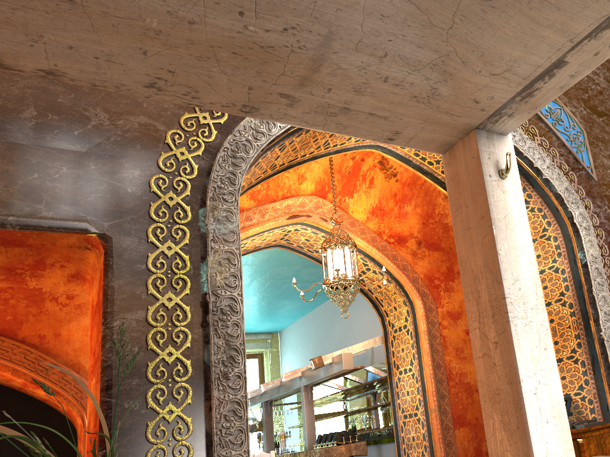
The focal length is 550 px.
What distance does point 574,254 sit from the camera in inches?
213

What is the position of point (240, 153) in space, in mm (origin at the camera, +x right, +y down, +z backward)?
(-441, -525, -4167)

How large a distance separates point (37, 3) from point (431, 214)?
765cm

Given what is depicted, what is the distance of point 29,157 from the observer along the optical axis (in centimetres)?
377

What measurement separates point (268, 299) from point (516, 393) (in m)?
10.4

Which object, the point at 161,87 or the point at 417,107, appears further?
the point at 417,107

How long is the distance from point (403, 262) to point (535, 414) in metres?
6.60

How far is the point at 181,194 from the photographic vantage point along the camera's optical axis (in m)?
4.00

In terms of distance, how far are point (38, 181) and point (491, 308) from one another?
2866 millimetres

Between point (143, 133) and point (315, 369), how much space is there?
6114 millimetres

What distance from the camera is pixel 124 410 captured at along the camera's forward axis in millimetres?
3387

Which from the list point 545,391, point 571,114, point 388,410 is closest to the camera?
point 545,391

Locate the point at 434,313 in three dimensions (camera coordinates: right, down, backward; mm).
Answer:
(1979, 1314, -8234)

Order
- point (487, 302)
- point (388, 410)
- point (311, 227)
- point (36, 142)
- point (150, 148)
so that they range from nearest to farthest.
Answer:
point (487, 302) → point (36, 142) → point (150, 148) → point (311, 227) → point (388, 410)

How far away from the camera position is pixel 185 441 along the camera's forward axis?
3.42m

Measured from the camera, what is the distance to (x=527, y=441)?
5.87ft

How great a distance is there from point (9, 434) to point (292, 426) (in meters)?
13.6

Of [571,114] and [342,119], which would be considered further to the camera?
[571,114]

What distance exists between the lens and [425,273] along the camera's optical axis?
27.8ft

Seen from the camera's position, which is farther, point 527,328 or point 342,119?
point 342,119

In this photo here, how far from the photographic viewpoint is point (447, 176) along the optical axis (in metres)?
2.41

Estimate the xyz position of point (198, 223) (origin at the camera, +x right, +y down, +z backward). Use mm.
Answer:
(-693, -26, -3975)

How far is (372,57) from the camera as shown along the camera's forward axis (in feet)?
6.11
